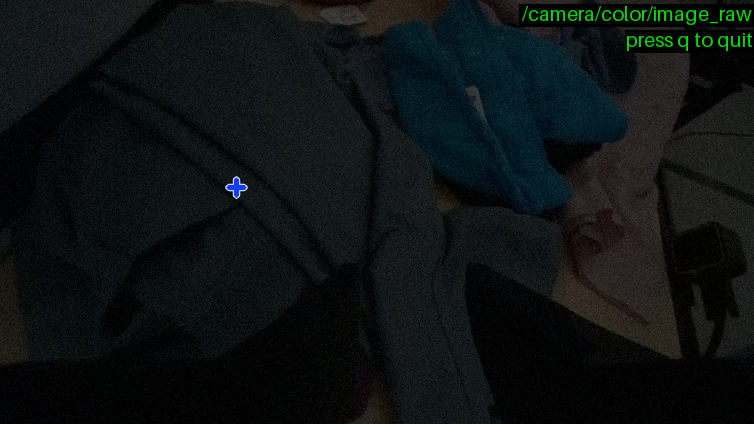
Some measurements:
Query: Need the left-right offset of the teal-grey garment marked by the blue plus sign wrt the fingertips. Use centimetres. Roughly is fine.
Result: Left by 8 cm
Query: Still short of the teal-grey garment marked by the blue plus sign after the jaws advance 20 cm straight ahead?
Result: No
